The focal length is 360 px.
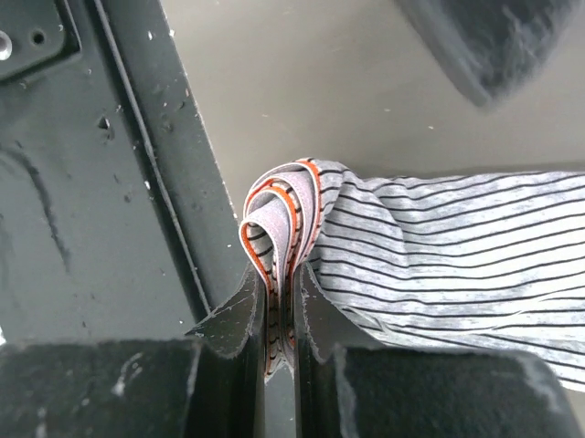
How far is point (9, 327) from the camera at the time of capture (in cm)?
20.6

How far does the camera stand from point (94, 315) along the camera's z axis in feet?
0.662

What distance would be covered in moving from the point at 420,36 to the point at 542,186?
0.301 feet

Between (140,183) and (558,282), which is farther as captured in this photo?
(140,183)

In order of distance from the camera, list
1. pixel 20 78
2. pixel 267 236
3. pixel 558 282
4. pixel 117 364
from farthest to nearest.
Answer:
pixel 20 78 > pixel 558 282 > pixel 267 236 > pixel 117 364

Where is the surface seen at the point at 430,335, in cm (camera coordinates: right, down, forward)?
(6.4, 5.3, 16.7)

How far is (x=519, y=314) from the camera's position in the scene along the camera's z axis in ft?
0.530

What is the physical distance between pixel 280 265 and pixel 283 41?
0.404 feet

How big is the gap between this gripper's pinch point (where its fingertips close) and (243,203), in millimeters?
55

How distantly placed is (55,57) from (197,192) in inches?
4.05

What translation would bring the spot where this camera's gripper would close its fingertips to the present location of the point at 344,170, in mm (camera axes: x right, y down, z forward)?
(27, -44, 15)

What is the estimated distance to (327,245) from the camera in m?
0.161

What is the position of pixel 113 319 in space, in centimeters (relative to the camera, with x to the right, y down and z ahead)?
(-10.1, 5.6, 20.1)

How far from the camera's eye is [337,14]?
176 millimetres

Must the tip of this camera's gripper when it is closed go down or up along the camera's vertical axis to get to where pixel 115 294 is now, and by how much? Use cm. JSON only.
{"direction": "down", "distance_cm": 2.1}

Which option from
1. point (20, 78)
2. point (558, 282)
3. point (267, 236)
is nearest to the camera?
point (267, 236)

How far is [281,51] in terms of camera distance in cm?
18.1

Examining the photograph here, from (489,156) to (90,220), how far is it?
0.213 metres

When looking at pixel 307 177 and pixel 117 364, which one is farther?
pixel 307 177

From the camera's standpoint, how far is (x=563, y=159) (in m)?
0.169

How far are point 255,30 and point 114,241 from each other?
136 millimetres

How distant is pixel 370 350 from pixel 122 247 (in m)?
0.194

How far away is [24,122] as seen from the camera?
196mm

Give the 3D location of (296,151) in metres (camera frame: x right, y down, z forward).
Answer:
(0.002, -0.036, 0.184)

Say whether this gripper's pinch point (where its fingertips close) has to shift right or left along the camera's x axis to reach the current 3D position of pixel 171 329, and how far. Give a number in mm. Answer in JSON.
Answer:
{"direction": "left", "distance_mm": 64}

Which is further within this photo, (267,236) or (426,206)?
(426,206)

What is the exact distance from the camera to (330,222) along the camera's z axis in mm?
161
